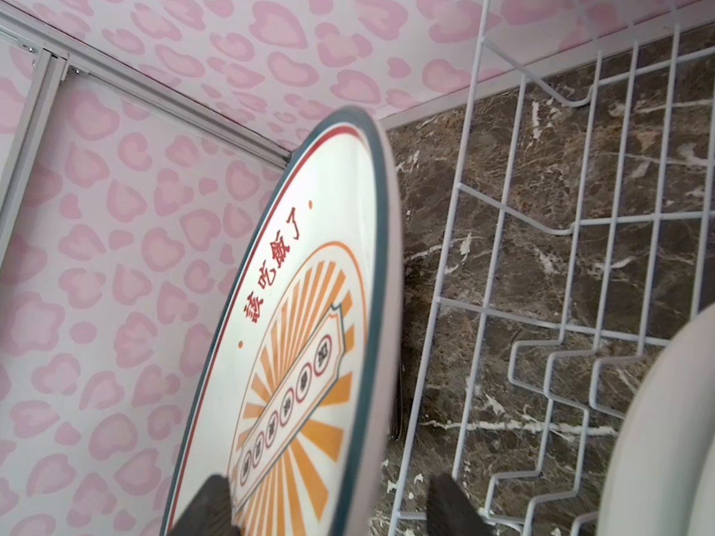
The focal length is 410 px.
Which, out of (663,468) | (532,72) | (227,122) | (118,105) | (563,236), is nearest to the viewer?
(663,468)

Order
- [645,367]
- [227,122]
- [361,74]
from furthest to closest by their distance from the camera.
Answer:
[227,122]
[361,74]
[645,367]

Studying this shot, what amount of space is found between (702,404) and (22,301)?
2.444 ft

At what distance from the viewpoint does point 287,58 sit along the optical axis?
53.1 cm

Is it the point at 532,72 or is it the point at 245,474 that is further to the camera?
the point at 532,72

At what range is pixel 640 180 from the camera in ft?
1.099

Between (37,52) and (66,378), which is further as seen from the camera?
(66,378)

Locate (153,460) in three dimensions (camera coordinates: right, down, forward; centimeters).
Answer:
(-36.2, 31.6, 70.5)

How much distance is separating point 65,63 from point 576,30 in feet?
2.157

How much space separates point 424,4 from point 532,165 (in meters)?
0.180

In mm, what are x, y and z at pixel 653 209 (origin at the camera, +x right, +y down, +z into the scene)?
(218, -41, 324)

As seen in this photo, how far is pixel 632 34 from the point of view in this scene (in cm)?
36.8

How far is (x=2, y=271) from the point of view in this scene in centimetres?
55.7

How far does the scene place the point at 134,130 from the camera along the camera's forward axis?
658 millimetres

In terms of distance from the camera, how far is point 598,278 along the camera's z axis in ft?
1.116

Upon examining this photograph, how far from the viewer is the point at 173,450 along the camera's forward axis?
0.726m

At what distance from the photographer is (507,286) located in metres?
0.393

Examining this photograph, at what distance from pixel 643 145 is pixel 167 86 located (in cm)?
65.2

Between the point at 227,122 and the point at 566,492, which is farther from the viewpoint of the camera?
the point at 227,122

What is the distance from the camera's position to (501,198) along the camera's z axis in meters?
0.420

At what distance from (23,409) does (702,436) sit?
2.513 ft

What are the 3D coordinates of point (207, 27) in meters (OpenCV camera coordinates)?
(-0.190, -0.282, 0.500)

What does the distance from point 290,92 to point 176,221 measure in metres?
0.298
